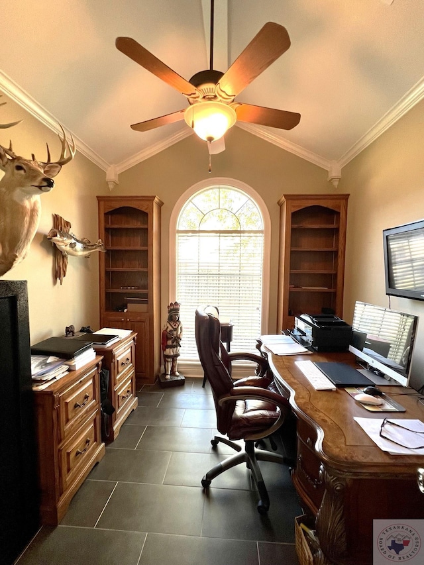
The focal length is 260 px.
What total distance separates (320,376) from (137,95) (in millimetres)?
2874

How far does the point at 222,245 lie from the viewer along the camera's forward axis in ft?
11.5

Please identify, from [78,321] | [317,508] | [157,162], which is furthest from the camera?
[157,162]

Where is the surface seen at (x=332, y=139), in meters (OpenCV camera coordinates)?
(1.33, -1.58, 2.83)

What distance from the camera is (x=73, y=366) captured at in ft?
5.77

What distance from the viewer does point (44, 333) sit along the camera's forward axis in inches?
89.4

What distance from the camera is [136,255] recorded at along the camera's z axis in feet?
11.4

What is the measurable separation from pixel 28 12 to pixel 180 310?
2931 mm

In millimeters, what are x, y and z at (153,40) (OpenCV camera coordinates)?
(-462, -1904, 2020)

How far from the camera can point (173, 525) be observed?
1.53 meters

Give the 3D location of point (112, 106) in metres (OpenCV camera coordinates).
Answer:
(-0.95, -1.68, 2.45)

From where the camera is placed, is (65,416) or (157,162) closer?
(65,416)

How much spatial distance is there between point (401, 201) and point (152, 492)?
286cm

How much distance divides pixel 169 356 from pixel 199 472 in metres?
1.50

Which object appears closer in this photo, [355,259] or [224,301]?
[355,259]

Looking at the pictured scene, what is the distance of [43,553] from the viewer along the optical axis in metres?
1.37

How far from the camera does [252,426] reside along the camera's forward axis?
1.69 m

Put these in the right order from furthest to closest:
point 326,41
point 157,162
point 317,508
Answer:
point 157,162, point 326,41, point 317,508

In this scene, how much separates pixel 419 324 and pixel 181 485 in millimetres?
2033

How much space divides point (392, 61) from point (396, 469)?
95.9 inches

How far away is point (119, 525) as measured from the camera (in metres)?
1.53

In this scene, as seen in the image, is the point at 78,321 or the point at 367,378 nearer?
the point at 367,378

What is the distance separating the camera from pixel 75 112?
232 cm
